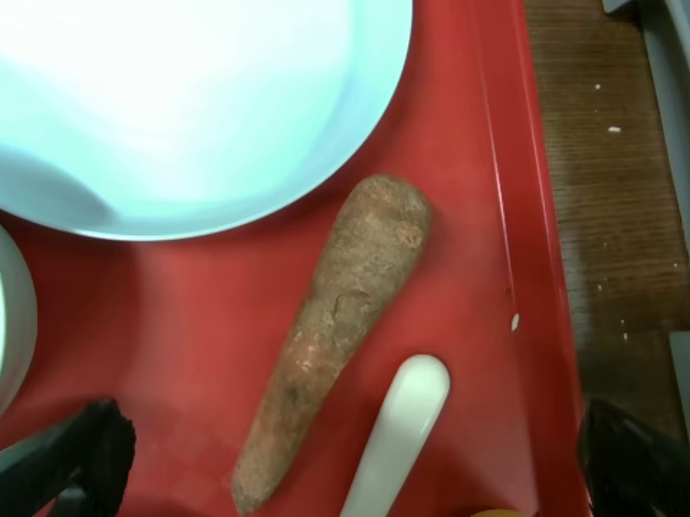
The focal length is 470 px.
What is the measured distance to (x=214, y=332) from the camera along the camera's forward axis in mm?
173

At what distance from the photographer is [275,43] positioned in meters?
0.183

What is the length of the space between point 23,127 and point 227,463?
14.0 cm

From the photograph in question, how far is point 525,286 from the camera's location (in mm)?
191

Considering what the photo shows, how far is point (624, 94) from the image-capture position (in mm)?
216

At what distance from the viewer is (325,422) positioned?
0.177 metres

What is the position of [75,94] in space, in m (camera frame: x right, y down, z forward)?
(-0.097, -0.059, 0.169)

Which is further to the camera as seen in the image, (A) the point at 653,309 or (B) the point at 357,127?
(A) the point at 653,309

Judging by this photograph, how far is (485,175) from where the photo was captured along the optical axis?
0.647ft

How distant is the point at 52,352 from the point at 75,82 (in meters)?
0.097

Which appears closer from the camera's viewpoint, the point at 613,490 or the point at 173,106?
the point at 613,490

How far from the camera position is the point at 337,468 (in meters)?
0.176

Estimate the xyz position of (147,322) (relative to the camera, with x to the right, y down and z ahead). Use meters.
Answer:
(-0.071, 0.023, 0.169)

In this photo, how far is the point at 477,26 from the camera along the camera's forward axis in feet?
0.659

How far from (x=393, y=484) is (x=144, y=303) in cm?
11.2

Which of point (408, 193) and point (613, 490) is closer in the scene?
point (613, 490)

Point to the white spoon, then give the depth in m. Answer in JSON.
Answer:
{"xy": [397, 430], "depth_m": 0.172}

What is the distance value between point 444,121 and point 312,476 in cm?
15.2
